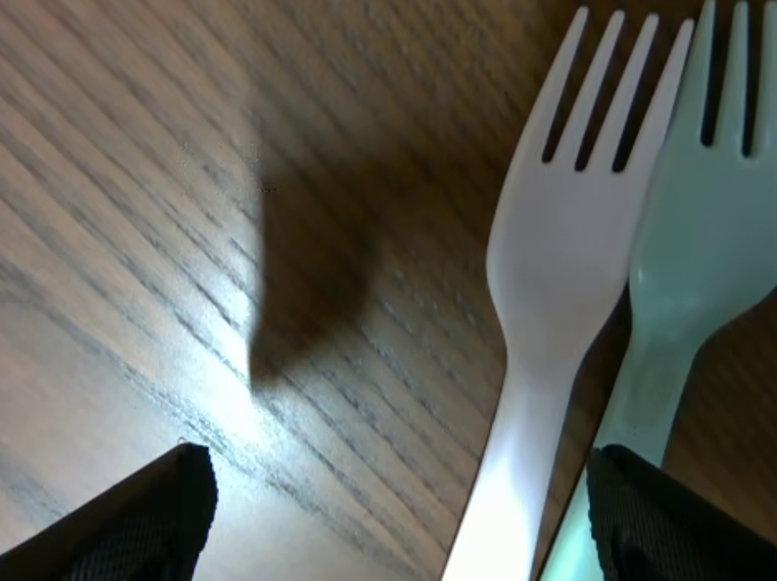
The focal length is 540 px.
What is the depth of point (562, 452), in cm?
11.1
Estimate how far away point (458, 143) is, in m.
0.096
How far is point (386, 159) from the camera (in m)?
0.097
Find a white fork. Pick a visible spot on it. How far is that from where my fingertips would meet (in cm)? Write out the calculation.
Where the fingertips would meet: pixel (386, 474), depth ≈ 9.5 cm
White fork: pixel (570, 211), depth ≈ 9.4 cm
Forward = object depth - fingertip depth = 9.4 - 9.5 = -0.1 cm
Right of the fingertips ≈ 3.2 cm
Down from the fingertips ≈ -4.7 cm
Total distance = √(forward² + right² + down²) = √((-0.1)² + 3.2² + (-4.7)²) = 5.7 cm
